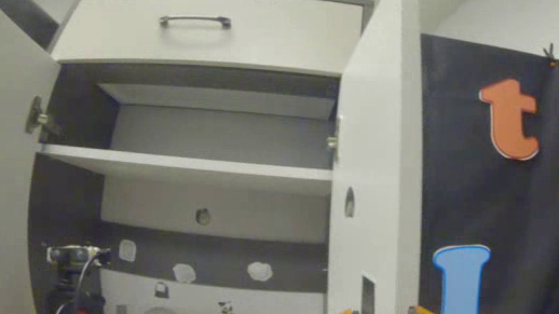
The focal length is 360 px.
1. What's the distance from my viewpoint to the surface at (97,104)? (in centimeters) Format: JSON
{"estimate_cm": 64.2}
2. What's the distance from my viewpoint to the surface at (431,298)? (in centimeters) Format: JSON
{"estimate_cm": 73.3}
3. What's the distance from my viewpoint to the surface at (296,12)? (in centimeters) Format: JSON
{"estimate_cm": 51.3}
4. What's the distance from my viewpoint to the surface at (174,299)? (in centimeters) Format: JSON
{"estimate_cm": 66.0}
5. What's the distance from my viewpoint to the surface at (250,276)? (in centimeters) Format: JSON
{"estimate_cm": 67.2}
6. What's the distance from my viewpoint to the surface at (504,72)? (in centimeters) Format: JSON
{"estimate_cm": 85.6}
